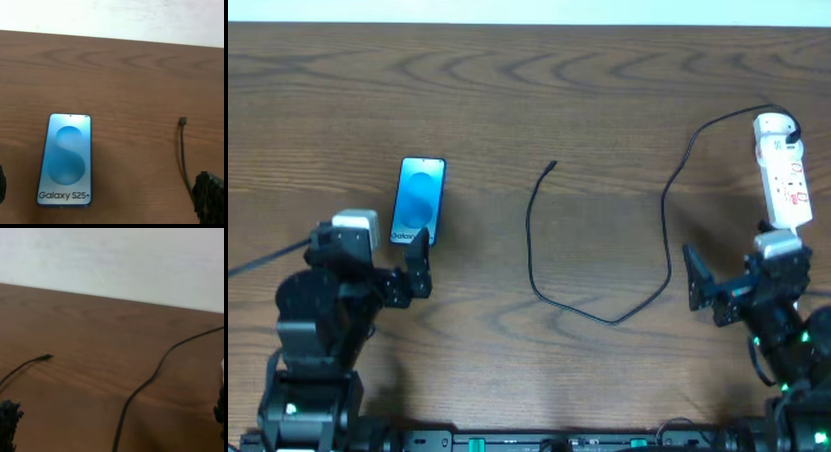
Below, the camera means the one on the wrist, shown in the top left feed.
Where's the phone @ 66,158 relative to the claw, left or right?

left

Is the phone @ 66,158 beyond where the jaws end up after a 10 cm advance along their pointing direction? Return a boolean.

true

